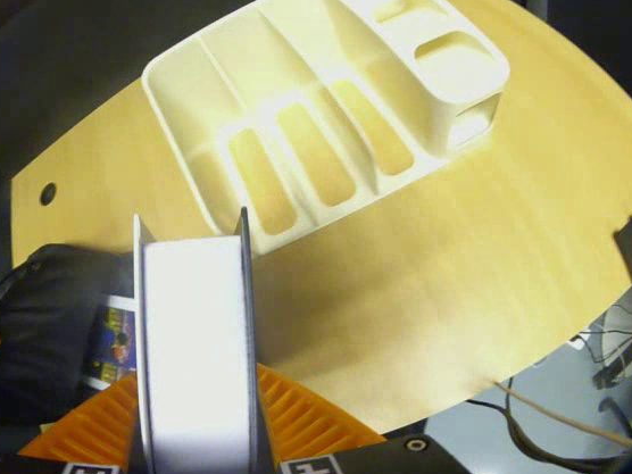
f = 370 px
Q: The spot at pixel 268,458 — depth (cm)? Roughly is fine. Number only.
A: 9
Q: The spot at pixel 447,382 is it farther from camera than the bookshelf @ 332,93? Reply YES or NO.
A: NO
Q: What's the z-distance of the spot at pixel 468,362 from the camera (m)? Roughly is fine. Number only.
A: 0.36
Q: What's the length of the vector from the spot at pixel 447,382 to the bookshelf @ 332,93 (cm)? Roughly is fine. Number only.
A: 43
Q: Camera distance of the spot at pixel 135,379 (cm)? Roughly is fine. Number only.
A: 12
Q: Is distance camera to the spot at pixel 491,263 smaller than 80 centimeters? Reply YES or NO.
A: YES
